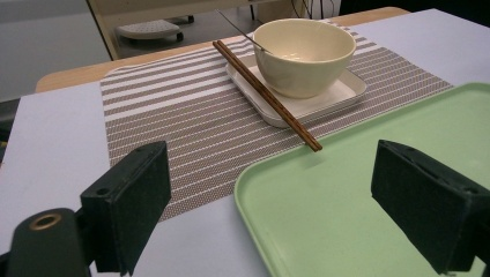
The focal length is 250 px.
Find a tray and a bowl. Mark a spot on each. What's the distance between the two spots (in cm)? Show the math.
Tray: at (324, 231), depth ≈ 20.0 cm
Bowl: at (310, 46), depth ≈ 34.7 cm
Offset across the image ≈ 20.4 cm
Depth offset = 34.7 - 20.0 = 14.7 cm
Straight-line distance = sqrt(offset across the image^2 + depth offset^2) = sqrt(20.4^2 + 14.7^2) = 25.1 cm
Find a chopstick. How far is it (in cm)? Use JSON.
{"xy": [235, 62], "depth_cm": 34.0}
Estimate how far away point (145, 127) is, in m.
0.288
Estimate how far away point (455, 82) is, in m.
0.355
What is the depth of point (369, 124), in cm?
27.8
